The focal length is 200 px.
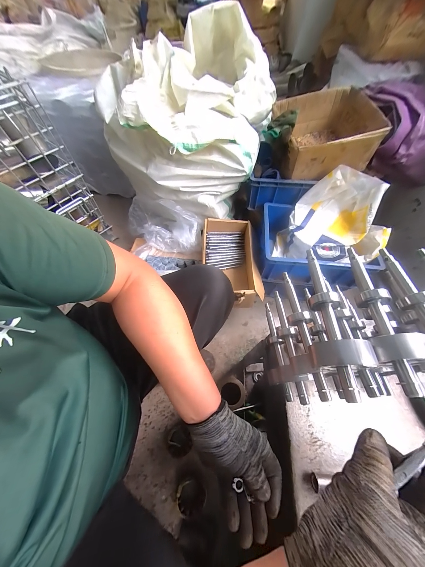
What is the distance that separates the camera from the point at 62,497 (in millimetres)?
213

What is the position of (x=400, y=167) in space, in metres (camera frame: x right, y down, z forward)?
(0.734, -0.452, 0.755)

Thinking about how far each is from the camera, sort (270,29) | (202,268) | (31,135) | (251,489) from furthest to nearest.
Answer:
(270,29) → (31,135) → (202,268) → (251,489)

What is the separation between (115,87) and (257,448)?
3.374ft

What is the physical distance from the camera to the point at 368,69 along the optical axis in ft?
2.678

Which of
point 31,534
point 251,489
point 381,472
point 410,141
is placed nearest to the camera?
point 381,472

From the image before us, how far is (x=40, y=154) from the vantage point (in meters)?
0.602

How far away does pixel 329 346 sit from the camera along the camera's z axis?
0.567 ft

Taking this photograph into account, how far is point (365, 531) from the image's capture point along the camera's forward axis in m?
0.142

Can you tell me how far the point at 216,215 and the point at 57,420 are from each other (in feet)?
2.536

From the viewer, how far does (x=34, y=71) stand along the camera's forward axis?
1.009m

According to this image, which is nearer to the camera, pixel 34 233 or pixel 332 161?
pixel 34 233

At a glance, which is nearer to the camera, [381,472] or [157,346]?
[381,472]

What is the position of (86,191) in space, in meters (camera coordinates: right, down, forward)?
(-0.486, -0.356, 0.758)

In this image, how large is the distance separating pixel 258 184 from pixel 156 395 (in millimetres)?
860

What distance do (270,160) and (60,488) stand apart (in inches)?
39.71

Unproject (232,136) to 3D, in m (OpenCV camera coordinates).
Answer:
(0.069, -0.489, 0.650)

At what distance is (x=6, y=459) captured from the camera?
186mm

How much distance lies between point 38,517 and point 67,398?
101 mm

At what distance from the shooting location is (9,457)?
0.617 feet

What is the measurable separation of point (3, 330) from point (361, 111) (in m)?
1.073

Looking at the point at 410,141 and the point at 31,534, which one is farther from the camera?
the point at 410,141

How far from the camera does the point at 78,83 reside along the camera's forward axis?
2.998ft
